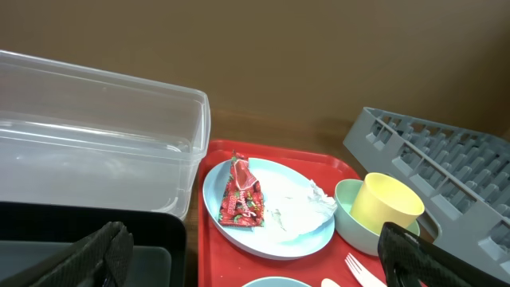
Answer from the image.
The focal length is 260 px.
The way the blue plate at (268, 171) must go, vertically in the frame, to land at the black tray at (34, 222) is down.
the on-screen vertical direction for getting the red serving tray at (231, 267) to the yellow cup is up
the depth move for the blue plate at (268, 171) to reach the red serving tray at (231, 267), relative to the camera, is closer
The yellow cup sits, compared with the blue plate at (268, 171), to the right in the photo.
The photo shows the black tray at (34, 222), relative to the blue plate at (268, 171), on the left.
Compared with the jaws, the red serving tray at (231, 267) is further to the left in the image.
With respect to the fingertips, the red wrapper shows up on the left side of the frame.
